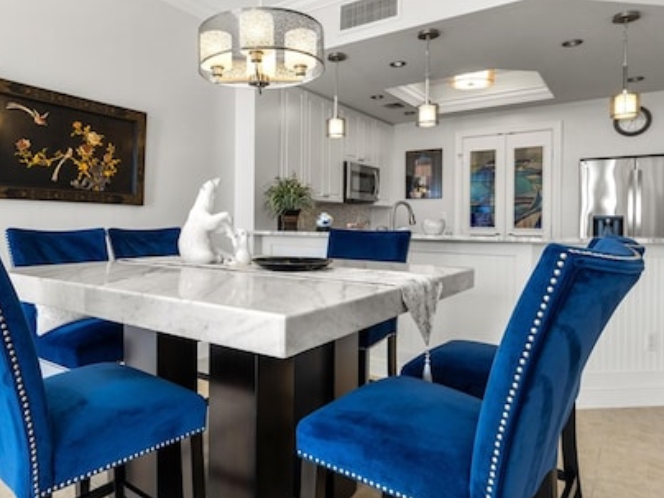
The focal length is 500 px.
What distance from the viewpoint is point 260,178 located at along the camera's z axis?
3.93 m

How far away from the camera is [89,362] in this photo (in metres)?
1.89

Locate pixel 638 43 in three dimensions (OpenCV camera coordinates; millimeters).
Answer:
(2056, -1406, 3578)

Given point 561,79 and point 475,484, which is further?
point 561,79

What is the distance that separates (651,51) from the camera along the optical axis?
3760mm

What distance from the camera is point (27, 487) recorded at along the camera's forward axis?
0.96 m

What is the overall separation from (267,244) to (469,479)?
2.92m

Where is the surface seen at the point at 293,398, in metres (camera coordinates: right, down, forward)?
(-0.13, 0.47, 1.59)

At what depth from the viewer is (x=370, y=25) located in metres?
3.25

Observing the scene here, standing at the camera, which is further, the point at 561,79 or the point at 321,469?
the point at 561,79

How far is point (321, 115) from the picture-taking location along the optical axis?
181 inches

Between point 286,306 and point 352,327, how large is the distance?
0.65 feet

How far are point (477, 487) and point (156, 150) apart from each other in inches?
118

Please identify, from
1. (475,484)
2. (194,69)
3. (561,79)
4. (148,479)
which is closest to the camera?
(475,484)

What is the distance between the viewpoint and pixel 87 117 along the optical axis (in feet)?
9.31

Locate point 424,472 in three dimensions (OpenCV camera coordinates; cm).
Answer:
(18, 45, 107)

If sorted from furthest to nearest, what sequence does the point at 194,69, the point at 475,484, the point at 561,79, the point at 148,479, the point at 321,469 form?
the point at 561,79 → the point at 194,69 → the point at 148,479 → the point at 321,469 → the point at 475,484

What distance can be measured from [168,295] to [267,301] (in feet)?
0.81

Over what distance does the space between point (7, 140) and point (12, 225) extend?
0.46 metres

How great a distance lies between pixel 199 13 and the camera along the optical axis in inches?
140

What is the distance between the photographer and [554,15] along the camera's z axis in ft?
9.86

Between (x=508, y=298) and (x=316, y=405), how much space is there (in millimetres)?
1755

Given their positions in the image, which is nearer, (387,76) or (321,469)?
(321,469)
